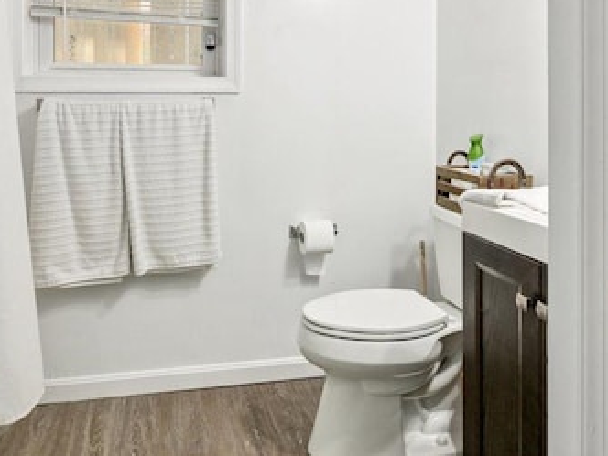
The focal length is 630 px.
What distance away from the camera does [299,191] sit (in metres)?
2.56

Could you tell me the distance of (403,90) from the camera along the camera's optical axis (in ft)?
8.64

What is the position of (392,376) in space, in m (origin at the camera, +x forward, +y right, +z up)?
(1.84, 0.25, -0.42)

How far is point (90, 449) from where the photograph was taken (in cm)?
203

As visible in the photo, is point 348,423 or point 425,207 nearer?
point 348,423

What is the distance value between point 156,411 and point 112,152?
3.12ft

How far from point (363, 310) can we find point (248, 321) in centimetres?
74

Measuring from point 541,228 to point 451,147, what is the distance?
141 centimetres

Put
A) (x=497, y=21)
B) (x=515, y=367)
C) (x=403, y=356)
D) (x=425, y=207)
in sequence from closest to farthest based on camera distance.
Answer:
(x=515, y=367), (x=403, y=356), (x=497, y=21), (x=425, y=207)

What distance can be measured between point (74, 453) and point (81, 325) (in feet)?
1.71

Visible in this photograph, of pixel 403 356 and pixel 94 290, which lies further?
pixel 94 290

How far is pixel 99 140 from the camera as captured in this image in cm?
225

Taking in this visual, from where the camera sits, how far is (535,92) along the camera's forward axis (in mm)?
2010

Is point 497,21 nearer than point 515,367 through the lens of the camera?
No

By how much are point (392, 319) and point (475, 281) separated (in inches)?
17.8

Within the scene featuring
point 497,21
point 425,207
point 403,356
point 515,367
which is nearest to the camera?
point 515,367

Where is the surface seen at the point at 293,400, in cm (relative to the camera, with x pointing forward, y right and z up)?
(243, -4, -64)

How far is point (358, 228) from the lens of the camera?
2645 mm

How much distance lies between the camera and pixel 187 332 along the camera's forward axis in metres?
2.51

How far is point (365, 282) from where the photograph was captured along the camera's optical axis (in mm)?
2685

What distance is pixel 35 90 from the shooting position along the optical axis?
2.23m

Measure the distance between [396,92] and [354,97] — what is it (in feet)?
0.62

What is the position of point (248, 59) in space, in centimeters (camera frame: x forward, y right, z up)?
(243, -22, 67)
